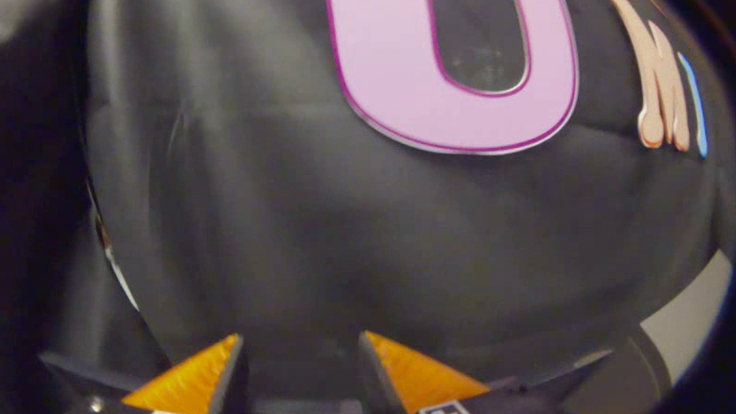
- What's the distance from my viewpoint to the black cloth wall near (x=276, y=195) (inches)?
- Approx. 13 inches
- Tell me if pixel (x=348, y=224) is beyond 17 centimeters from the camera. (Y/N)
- Y
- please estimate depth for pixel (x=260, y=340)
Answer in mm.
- Approx. 368 millimeters
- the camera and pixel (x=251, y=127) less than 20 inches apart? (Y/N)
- Y
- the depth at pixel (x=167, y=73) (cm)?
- Approx. 24 centimeters
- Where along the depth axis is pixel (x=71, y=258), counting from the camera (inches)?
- Approx. 7 inches
